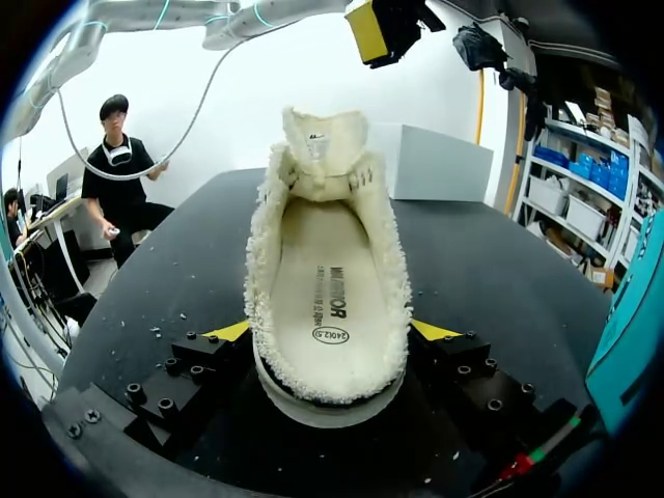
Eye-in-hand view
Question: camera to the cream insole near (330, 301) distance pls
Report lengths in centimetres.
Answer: 11.5

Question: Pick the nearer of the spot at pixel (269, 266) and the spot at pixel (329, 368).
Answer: spot at pixel (329, 368)

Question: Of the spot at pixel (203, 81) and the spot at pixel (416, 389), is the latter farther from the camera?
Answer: Nope.

